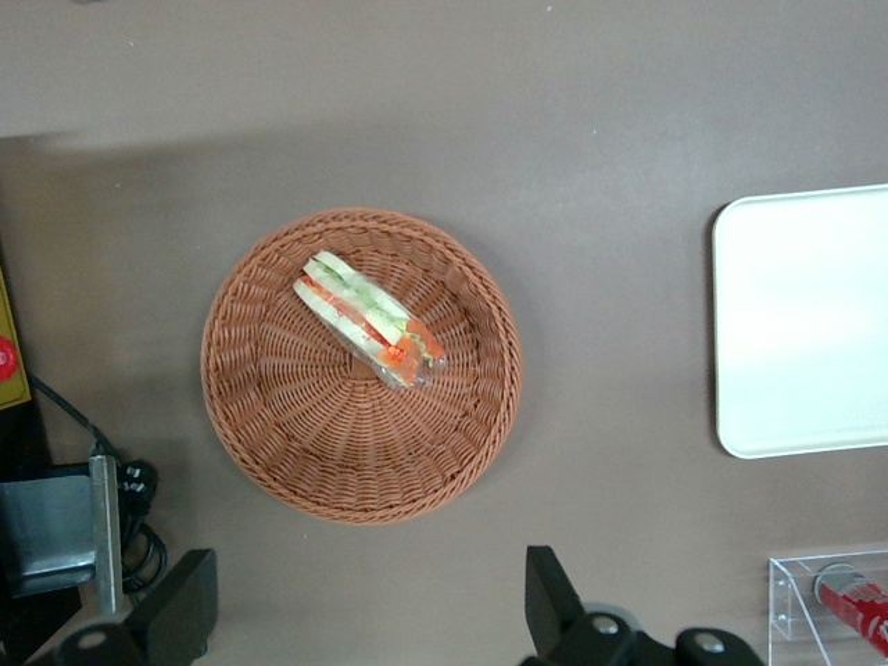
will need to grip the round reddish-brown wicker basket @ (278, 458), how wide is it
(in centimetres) Close to 28.9 cm.
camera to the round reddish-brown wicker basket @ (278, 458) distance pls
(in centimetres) That's 51.2 cm.
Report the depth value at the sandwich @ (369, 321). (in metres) I'd estimate 0.447 m.
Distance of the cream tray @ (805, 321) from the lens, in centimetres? 54.5 cm, roughly.
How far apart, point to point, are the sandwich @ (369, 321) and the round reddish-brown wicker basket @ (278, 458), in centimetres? It's about 17.4 cm.
